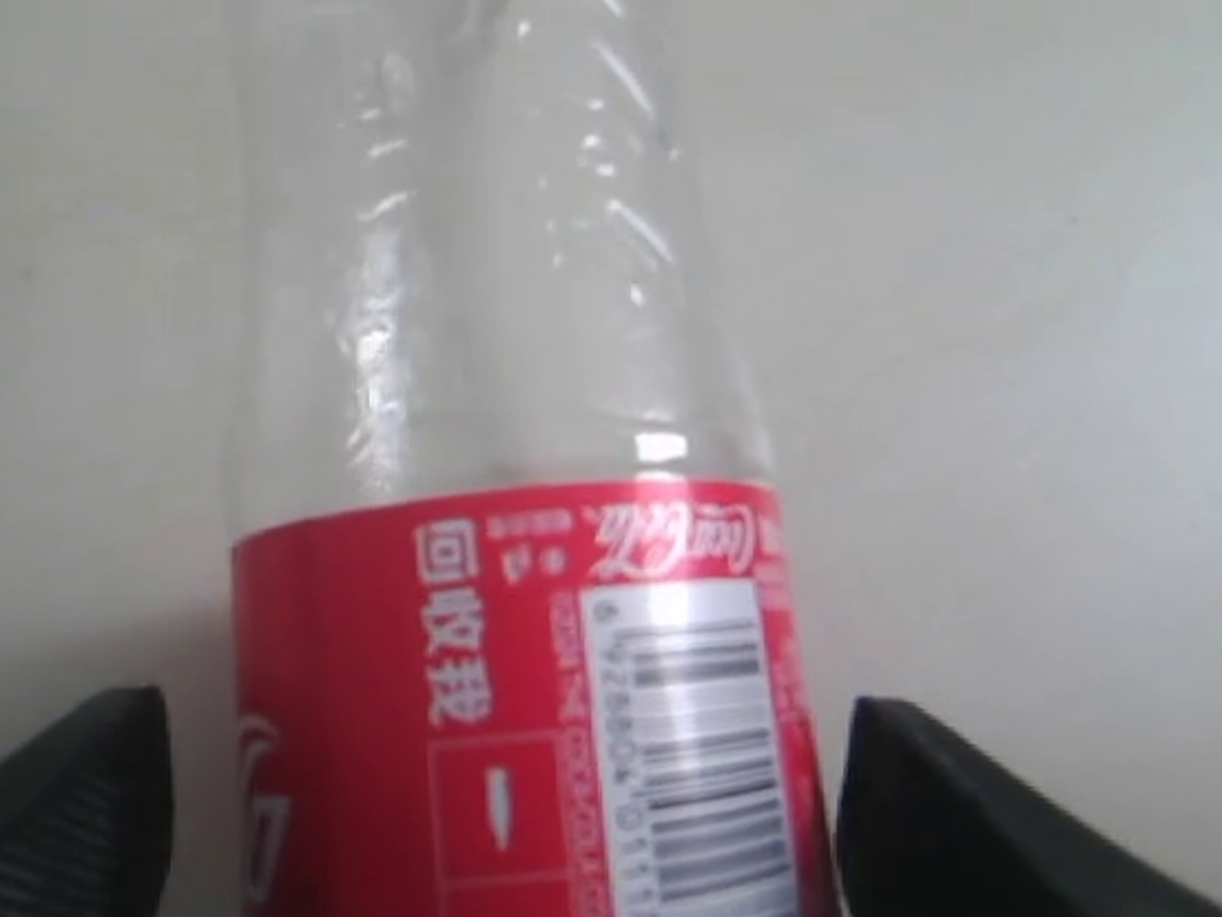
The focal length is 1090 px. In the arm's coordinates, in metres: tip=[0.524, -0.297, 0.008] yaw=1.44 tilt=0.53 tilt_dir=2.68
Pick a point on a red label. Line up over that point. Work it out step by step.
Red label: at (516, 756)
Spot straight below the gripper: (524, 773)
Offset right in the image ≈ -0.006 m
Offset up in the image ≈ 0.005 m
Image right, in the arm's axes = (cos(yaw), sin(yaw)) = (cos(1.44), sin(1.44)) = (0.130, 0.991)
Image up, in the arm's axes = (-sin(yaw), cos(yaw)) = (-0.991, 0.130)
Move = offset right × image right + offset up × image up = -0.006 × (0.130, 0.991) + 0.005 × (-0.991, 0.130) = (-0.006, -0.005) m
Target = tip + move = (0.524, -0.297) + (-0.006, -0.005) = (0.518, -0.302) m
Length of the move = √((-0.006)² + (-0.005)²) = 0.008 m
Lined up before the move (within 0.02 m)? 0.008 < 0.02, so yes
